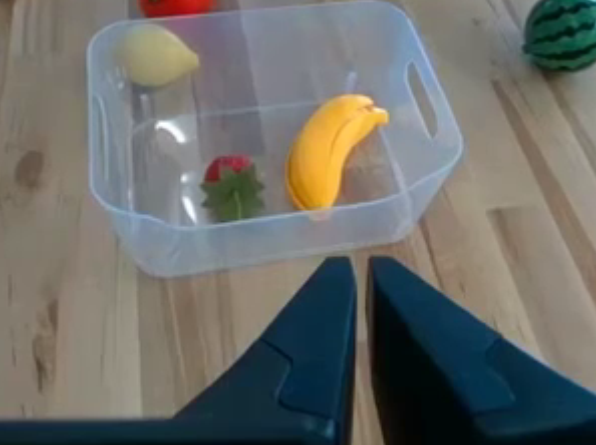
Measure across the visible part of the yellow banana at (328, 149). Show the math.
True span ≈ 3.5 cm
Opposite edges: (299, 131), (346, 161)
Span in the image = √((346 - 299)² + (161 - 131)²) = 56 px
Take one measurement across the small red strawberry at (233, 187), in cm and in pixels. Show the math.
True span ≈ 3.7 cm
Opposite edges: (204, 191), (261, 184)
Span in the image = √((261 - 204)² + (191 - 184)²) = 57 px
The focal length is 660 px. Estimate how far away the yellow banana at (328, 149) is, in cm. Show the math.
Depth = focal length × true span / span in the image = 660 × 3.5 / 56 = 41.2 cm
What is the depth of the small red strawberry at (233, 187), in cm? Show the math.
Depth = focal length × true span / span in the image = 660 × 3.7 / 57 = 42.8 cm
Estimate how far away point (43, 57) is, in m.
0.48
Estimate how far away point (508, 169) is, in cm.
45.4
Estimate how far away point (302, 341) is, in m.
0.07
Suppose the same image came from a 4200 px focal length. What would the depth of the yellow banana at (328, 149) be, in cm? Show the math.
Depth = focal length × true span / span in the image = 4200 × 3.5 / 56 = 262.5 cm
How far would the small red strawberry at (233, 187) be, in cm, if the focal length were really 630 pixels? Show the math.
Depth = focal length × true span / span in the image = 630 × 3.7 / 57 = 40.9 cm
